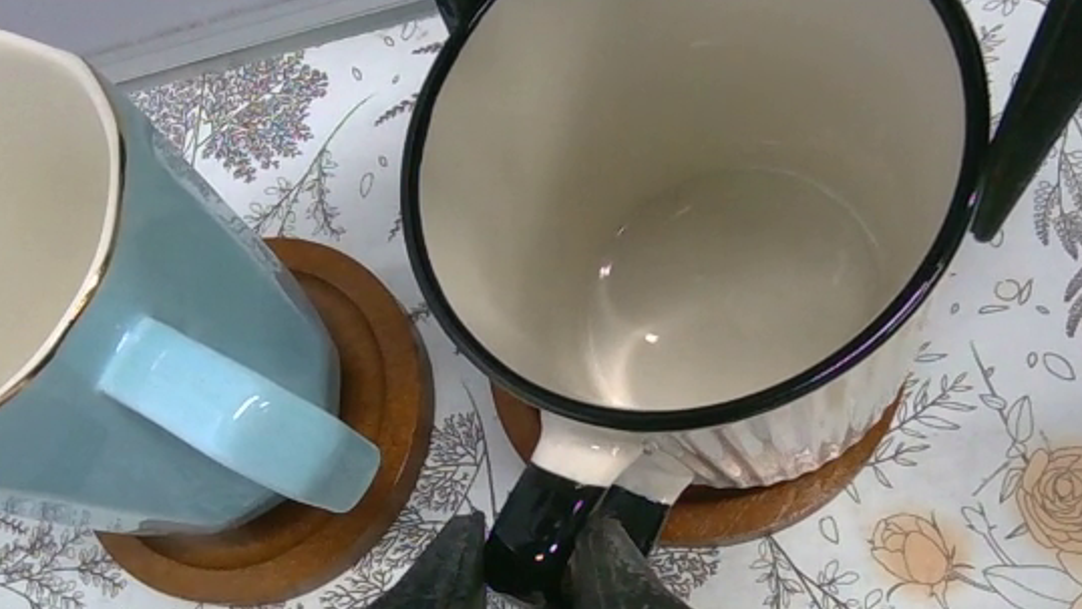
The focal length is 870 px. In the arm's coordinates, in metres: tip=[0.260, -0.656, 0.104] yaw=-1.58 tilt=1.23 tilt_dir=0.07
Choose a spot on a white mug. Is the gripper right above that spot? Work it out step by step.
White mug: at (702, 199)
Going straight down, the gripper lands at: (540, 538)
Error right in the picture ≈ 0.031 m
Error up in the picture ≈ 0.086 m
Picture right, in the arm's axes = (cos(yaw), sin(yaw)) = (cos(-1.58), sin(-1.58)) = (-0.009, -1.000)
Picture up, in the arm's axes = (-sin(yaw), cos(yaw)) = (1.000, -0.009)
Move = error right · picture right + error up · picture up = 0.031 · (-0.009, -1.000) + 0.086 · (1.000, -0.009) = (0.086, -0.032) m
Goal = tip + move = (0.260, -0.656) + (0.086, -0.032) = (0.346, -0.688) m
Distance to move = √(0.086² + (-0.032)²) = 0.092 m
Lined up (within 0.02 m)? 0.092 ≥ 0.02, so no
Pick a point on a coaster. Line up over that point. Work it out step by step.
Coaster: at (773, 505)
Going straight down, the gripper lands at: (540, 538)
Error right in the picture ≈ 0.042 m
Error up in the picture ≈ 0.021 m
Picture right, in the arm's axes = (cos(yaw), sin(yaw)) = (cos(-1.58), sin(-1.58)) = (-0.009, -1.000)
Picture up, in the arm's axes = (-sin(yaw), cos(yaw)) = (1.000, -0.009)
Move = error right · picture right + error up · picture up = 0.042 · (-0.009, -1.000) + 0.021 · (1.000, -0.009) = (0.021, -0.042) m
Goal = tip + move = (0.260, -0.656) + (0.021, -0.042) = (0.281, -0.698) m
Distance to move = √(0.021² + (-0.042)²) = 0.047 m
Lined up before the move (within 0.02 m)? 0.047 ≥ 0.02, so no
